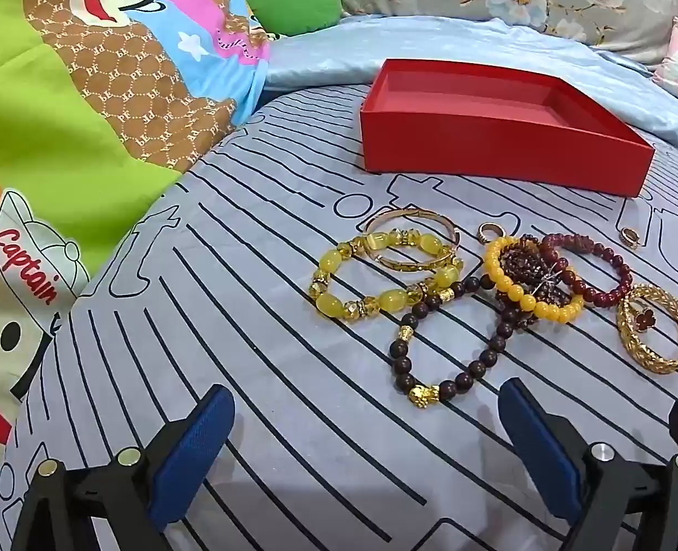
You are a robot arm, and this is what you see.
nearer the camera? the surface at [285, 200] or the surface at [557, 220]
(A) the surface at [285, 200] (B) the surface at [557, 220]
(B) the surface at [557, 220]
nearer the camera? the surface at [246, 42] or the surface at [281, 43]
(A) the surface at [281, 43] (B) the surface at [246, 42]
(B) the surface at [246, 42]
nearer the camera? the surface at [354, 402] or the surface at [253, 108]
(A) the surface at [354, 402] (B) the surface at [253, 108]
(A) the surface at [354, 402]
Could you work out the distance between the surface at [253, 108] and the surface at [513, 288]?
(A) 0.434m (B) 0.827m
(A) 0.434m
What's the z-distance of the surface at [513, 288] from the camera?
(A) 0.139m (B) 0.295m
(A) 0.139m
